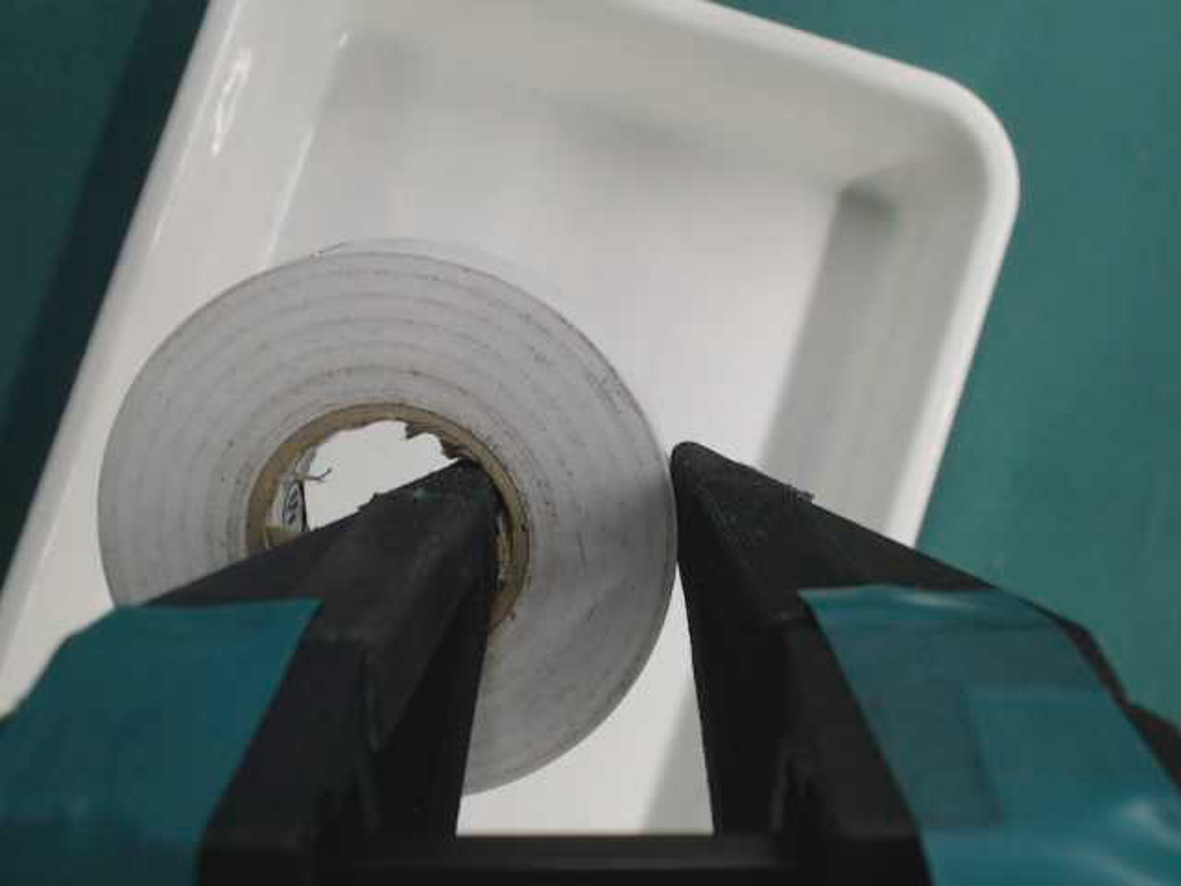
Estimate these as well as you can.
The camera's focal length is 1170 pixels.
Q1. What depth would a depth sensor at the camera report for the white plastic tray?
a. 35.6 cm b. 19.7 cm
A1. a.

